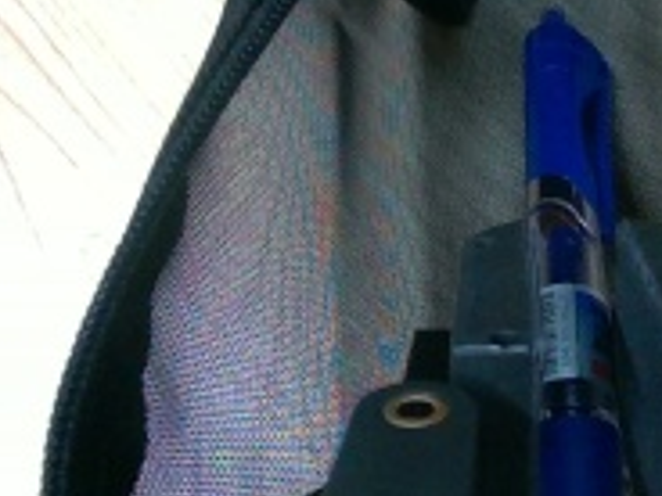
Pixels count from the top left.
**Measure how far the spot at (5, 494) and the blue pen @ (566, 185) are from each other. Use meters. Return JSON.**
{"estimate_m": 0.122}

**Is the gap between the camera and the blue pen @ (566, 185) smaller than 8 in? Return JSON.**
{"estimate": true}

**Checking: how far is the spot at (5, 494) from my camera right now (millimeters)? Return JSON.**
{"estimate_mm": 163}

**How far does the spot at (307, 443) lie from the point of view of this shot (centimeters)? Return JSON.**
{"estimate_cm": 14.6}

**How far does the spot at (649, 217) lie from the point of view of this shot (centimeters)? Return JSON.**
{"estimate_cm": 14.1}

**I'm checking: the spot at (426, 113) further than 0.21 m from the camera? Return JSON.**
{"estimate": false}

